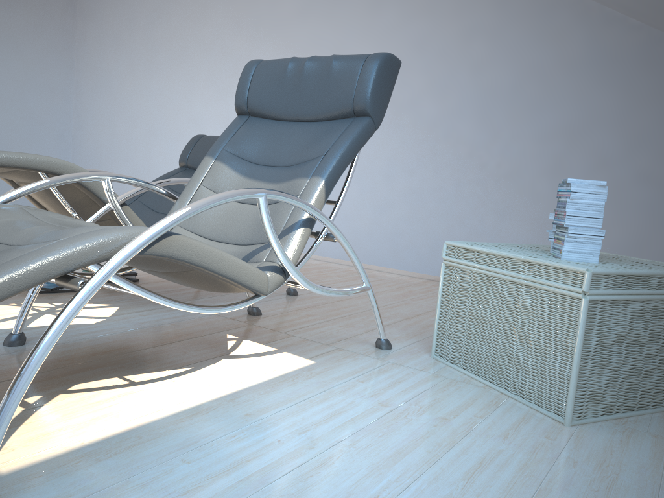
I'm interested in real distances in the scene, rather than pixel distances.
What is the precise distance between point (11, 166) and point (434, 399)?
174 cm

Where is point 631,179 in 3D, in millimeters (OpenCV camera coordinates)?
(2031, -473, 3904)

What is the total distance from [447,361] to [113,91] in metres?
5.94

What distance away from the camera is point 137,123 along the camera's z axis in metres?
6.68

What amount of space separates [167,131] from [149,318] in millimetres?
4145

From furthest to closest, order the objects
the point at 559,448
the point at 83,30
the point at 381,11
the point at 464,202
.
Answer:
the point at 83,30
the point at 381,11
the point at 464,202
the point at 559,448

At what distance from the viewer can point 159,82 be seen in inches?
254

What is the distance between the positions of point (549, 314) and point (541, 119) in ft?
8.79

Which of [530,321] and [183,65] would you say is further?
[183,65]

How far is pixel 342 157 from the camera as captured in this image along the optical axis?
2150mm

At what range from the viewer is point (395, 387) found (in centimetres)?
207

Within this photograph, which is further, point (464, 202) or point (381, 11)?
point (381, 11)

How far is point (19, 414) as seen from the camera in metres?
1.58

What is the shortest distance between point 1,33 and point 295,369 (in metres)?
6.36

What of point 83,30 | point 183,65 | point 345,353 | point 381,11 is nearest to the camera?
point 345,353

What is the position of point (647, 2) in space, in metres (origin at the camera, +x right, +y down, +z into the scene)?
(1.83, -1.43, 3.33)

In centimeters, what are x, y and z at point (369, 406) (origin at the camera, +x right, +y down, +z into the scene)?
(12, 51, 186)

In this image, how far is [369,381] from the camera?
6.90ft

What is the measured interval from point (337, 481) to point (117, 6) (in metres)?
6.89

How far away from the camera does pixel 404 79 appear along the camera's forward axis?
15.7 feet

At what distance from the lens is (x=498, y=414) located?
189cm

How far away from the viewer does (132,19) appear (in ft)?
21.8

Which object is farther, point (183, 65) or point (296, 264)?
point (183, 65)
